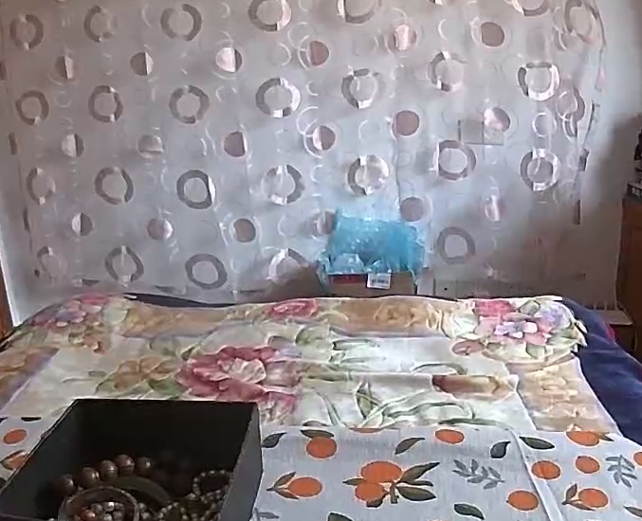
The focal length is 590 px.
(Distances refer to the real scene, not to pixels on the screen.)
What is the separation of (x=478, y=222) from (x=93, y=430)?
190.6 centimetres

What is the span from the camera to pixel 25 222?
2178mm

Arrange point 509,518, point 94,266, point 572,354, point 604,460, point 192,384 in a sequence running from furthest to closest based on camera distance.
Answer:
1. point 94,266
2. point 572,354
3. point 192,384
4. point 604,460
5. point 509,518

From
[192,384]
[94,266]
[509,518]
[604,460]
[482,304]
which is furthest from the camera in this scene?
[94,266]

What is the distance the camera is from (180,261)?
2.207 metres

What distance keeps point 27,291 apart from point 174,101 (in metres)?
1.013

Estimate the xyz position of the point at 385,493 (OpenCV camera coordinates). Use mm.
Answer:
(43, 145, 348)

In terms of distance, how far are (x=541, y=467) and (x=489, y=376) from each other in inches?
30.75

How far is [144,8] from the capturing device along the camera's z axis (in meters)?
1.968

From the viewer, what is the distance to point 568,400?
3.361 ft

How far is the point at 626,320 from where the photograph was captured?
197.3 centimetres

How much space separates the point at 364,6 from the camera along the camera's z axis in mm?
1949

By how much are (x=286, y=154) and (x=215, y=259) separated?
0.479m

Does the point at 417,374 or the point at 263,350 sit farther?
the point at 263,350

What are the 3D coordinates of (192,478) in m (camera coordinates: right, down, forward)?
(-0.082, 0.140, 0.351)

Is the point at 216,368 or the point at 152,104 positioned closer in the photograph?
the point at 216,368

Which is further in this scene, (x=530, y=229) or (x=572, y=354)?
(x=530, y=229)

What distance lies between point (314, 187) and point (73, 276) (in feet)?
3.373

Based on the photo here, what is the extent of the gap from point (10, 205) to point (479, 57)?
1887 millimetres

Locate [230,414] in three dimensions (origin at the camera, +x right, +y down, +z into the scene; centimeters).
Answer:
(-5.6, 9.5, 35.1)

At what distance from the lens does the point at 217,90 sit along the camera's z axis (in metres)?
2.044

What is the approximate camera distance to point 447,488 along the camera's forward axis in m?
0.350

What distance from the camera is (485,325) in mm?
1360
